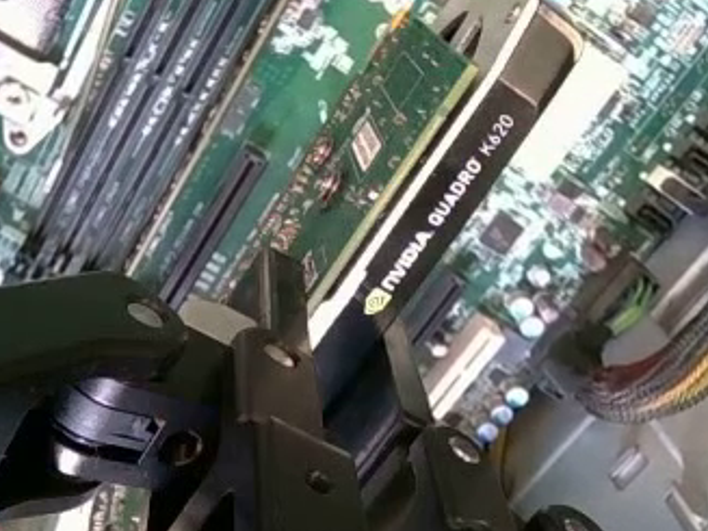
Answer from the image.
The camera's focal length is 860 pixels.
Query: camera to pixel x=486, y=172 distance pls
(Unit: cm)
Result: Looks like 13.5 cm.
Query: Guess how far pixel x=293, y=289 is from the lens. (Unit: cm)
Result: Roughly 13.4 cm.
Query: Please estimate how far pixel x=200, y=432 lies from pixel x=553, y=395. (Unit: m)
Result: Around 0.233 m.
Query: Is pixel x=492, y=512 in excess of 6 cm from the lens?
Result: yep
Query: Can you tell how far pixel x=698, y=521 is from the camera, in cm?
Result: I'd say 23.8 cm.
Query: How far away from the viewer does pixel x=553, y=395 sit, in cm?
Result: Close to 32.0 cm.
